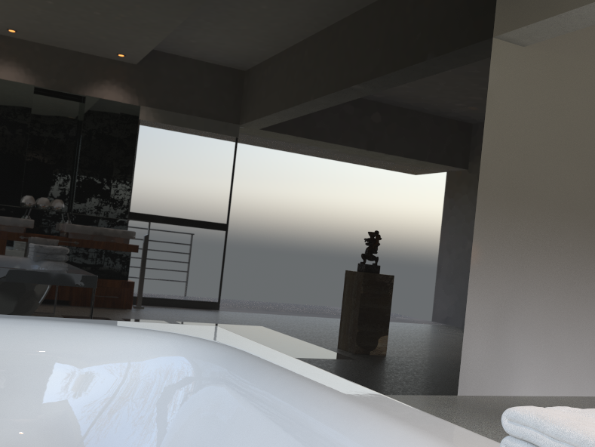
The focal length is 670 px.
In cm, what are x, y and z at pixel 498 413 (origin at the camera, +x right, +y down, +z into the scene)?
(115, 109, 384)

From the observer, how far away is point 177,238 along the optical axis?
11.3ft

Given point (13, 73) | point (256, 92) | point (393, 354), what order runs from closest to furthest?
point (13, 73) → point (256, 92) → point (393, 354)

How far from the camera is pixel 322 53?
12.5 ft

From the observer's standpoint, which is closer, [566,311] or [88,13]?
[88,13]

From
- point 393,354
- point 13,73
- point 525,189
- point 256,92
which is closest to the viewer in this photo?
point 13,73

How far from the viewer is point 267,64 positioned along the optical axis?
3660 mm

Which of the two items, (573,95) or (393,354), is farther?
(573,95)

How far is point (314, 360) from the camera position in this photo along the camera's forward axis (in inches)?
149

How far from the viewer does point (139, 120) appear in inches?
132

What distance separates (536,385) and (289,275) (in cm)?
204

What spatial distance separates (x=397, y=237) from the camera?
13.3 ft

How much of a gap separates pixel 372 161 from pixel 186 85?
3.90ft

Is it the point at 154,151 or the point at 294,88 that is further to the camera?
the point at 294,88

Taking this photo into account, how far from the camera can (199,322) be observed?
11.4 feet

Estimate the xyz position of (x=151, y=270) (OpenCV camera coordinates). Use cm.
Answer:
(-74, 24, 337)

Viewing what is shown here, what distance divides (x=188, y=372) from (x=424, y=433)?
0.88 metres

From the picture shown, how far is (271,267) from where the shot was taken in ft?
12.1

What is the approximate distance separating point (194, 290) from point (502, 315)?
2.13m

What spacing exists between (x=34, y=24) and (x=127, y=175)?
81cm

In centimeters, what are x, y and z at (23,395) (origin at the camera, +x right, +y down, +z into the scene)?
(-75, 47, 181)

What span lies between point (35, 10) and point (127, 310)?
4.89ft

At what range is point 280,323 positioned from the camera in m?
3.70
